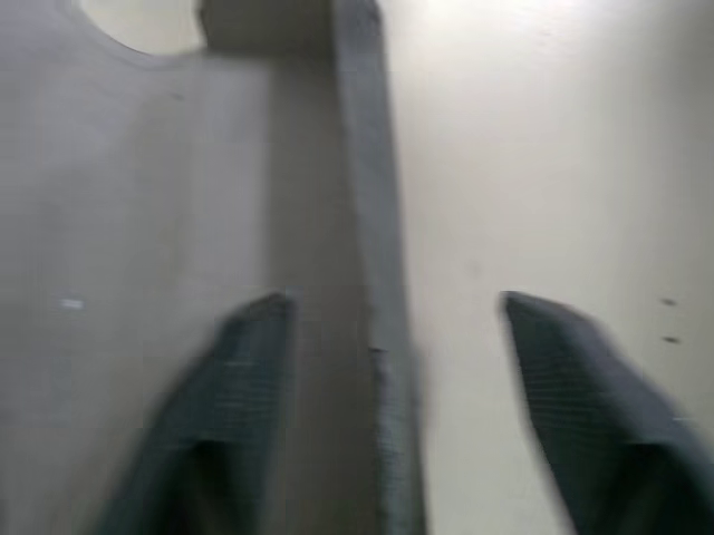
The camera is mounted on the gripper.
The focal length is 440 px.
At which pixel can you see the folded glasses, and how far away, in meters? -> No folded glasses in view, so I can't say.
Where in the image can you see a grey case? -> (166, 200)
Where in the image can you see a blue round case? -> The camera can't see the blue round case from here.
